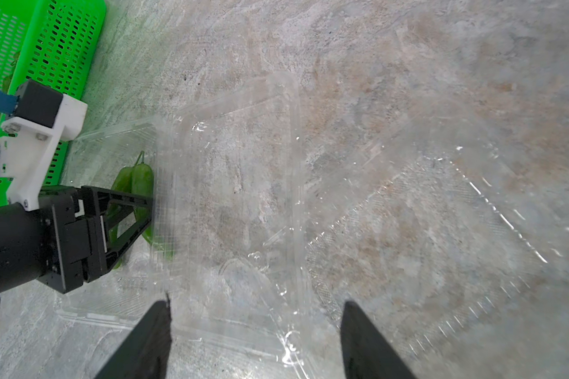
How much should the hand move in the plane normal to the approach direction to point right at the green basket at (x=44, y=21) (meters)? left by 0.264 meters, then up by 0.055 meters
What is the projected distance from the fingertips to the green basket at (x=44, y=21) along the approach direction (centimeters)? 32.1 centimeters
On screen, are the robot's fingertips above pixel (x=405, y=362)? yes
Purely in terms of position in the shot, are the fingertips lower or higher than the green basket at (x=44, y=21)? lower
